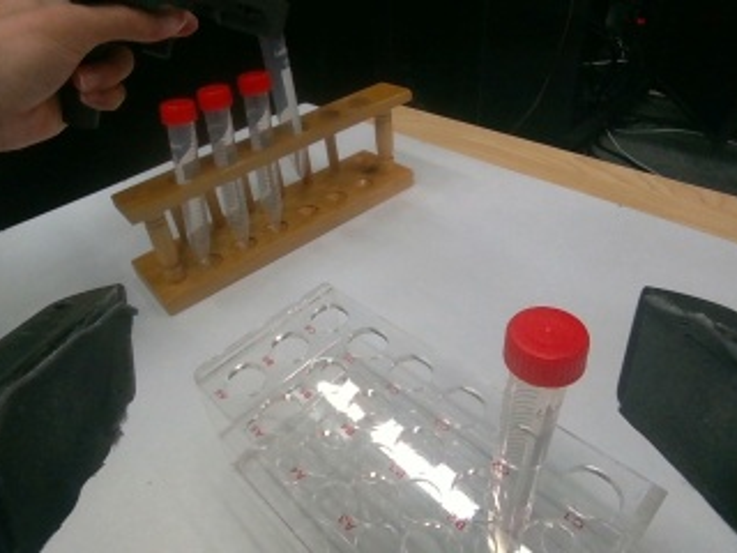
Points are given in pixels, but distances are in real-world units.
<question>What's the length of the vector from point (652, 35) to point (586, 425)? Round it. Write numbers in words.</question>
<answer>Two hundred centimetres</answer>
<question>From the camera's point of view, is point (542, 528) or point (206, 459) farther away?</question>
<answer>Point (206, 459)</answer>
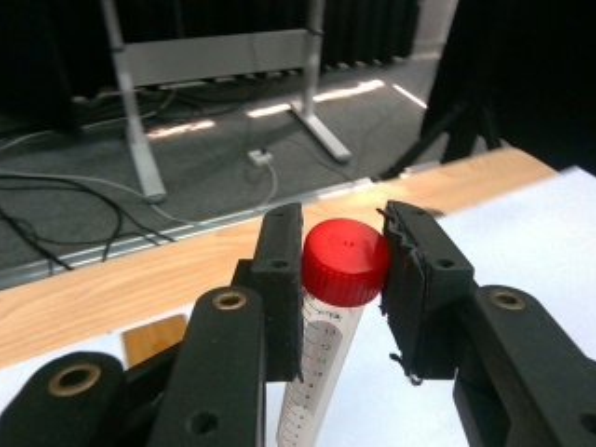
<question>What's the length of the vector from point (172, 185) to point (0, 108)? Round it. Write numbers in words.</question>
<answer>Seventy-three centimetres</answer>
<question>From the camera's point of view, is point (419, 351) or point (192, 213) farther away?</question>
<answer>Point (192, 213)</answer>
